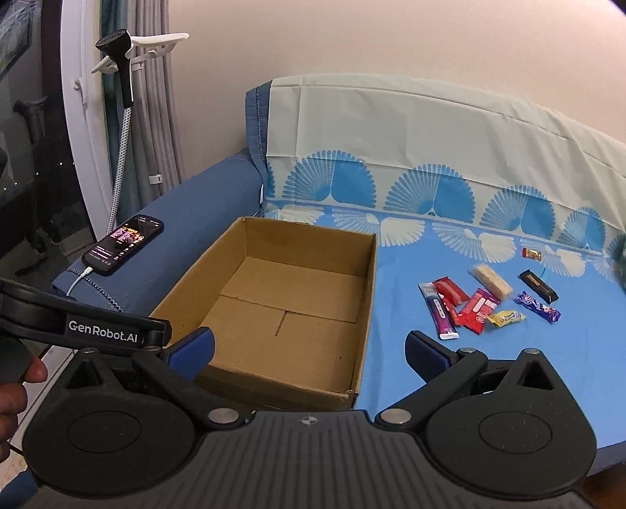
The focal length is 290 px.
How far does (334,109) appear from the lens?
738mm

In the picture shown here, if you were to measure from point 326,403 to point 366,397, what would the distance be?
5.23 inches

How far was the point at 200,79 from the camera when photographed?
2.994 feet

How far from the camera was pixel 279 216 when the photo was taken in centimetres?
85.2

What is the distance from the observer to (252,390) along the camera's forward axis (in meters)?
0.317

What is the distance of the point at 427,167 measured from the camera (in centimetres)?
74.2

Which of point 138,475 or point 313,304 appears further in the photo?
point 313,304

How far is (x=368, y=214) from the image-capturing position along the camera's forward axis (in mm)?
833

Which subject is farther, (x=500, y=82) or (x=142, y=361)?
(x=500, y=82)

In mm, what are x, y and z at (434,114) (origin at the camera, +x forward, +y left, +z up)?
(679, -339, 404)

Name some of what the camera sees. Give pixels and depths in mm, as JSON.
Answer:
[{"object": "snacks", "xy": [485, 301], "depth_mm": 548}]

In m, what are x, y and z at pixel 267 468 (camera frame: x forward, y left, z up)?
(0.041, 0.008, -0.036)

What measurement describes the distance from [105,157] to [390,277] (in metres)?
1.131

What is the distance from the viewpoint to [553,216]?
0.670 metres

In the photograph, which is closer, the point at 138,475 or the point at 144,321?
the point at 138,475

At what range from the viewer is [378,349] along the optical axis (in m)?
0.475

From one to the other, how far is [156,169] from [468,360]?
3.506 feet

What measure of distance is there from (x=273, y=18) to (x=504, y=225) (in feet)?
3.316
